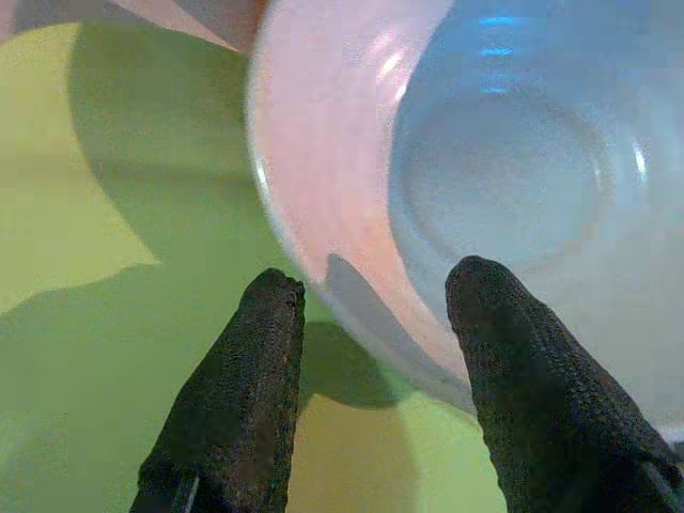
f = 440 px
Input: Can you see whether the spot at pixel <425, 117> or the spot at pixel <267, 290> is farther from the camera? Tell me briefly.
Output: The spot at pixel <425, 117>.
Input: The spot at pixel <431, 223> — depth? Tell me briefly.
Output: Close to 5.6 in.
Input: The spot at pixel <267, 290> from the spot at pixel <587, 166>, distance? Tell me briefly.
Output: About 4.9 in apart.
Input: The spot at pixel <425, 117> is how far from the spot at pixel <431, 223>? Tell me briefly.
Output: It's about 1.5 in.
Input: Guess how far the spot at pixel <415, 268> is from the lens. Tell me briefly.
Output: 5.3 in.
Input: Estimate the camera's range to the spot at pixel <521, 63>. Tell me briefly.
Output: I'd estimate 5.8 in.
